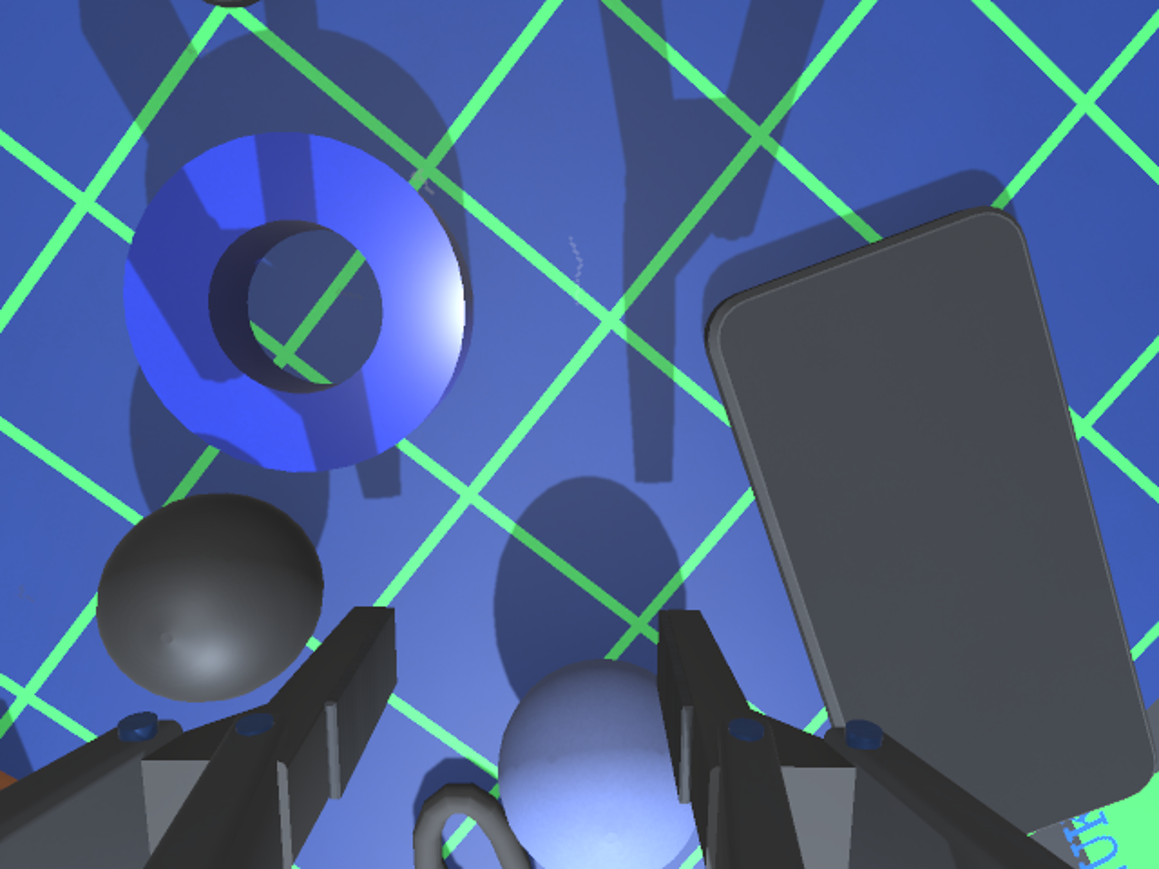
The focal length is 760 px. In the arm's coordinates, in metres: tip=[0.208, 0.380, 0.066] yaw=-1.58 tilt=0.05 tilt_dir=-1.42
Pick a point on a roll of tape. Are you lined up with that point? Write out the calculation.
Roll of tape: at (212, 277)
Spot straight below the gripper: (529, 592)
Error right in the picture ≈ -0.058 m
Error up in the picture ≈ 0.068 m
Picture right, in the arm's axes = (cos(yaw), sin(yaw)) = (cos(-1.58), sin(-1.58)) = (-0.009, -1.000)
Picture up, in the arm's axes = (-sin(yaw), cos(yaw)) = (1.000, -0.009)
Move = error right * picture right + error up * picture up = -0.058 * (-0.009, -1.000) + 0.068 * (1.000, -0.009) = (0.069, 0.057) m
Goal = tip + move = (0.208, 0.380) + (0.069, 0.057) = (0.277, 0.437) m
Distance to move = sqrt(0.069^2 + 0.057^2) = 0.089 m
Lined up (within 0.02 m)? 0.089 >= 0.02, so no
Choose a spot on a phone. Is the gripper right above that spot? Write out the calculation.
Phone: at (938, 513)
Spot straight below the gripper: (529, 592)
Error right in the picture ≈ 0.089 m
Error up in the picture ≈ 0.020 m
Picture right, in the arm's axes = (cos(yaw), sin(yaw)) = (cos(-1.58), sin(-1.58)) = (-0.009, -1.000)
Picture up, in the arm's axes = (-sin(yaw), cos(yaw)) = (1.000, -0.009)
Move = error right * picture right + error up * picture up = 0.089 * (-0.009, -1.000) + 0.020 * (1.000, -0.009) = (0.019, -0.089) m
Goal = tip + move = (0.208, 0.380) + (0.019, -0.089) = (0.227, 0.291) m
Distance to move = sqrt(0.019^2 + (-0.089)^2) = 0.091 m
Lined up (within 0.02 m)? 0.091 >= 0.02, so no
